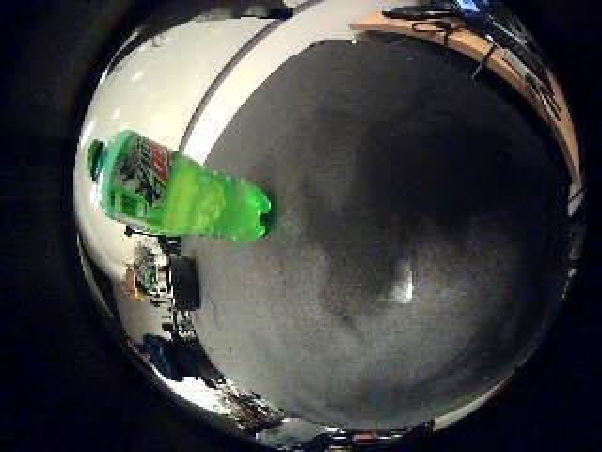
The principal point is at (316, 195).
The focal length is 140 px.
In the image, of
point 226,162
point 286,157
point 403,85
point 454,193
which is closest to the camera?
point 454,193

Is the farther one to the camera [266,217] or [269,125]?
[269,125]

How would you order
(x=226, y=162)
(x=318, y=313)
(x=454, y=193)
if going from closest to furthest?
(x=454, y=193) < (x=318, y=313) < (x=226, y=162)

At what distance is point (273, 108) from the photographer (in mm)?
265

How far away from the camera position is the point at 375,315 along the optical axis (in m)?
0.079

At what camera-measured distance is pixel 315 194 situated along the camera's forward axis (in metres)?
0.140

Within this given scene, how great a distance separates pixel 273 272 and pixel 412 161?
173 millimetres

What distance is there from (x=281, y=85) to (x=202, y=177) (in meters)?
0.331

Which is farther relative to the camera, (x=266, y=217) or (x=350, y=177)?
(x=266, y=217)

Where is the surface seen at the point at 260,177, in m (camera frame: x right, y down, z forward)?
(-0.098, -0.018, 0.204)

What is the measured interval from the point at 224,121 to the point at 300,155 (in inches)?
22.39

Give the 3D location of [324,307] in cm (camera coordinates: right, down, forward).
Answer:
(0.0, 10.1, 9.9)

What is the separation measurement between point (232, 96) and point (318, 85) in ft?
1.511

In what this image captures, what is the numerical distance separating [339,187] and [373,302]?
0.099 meters

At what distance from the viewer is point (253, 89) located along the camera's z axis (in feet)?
1.451

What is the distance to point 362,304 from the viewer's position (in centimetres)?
8.7

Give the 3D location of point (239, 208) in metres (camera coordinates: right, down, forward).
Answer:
(-0.076, 0.016, 0.114)

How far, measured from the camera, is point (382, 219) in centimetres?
10.1

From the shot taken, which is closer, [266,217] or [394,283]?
[394,283]

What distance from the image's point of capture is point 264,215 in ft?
0.561

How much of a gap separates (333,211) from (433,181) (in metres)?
0.084

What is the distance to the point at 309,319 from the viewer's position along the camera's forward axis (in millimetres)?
101

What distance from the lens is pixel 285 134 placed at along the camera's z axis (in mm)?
204
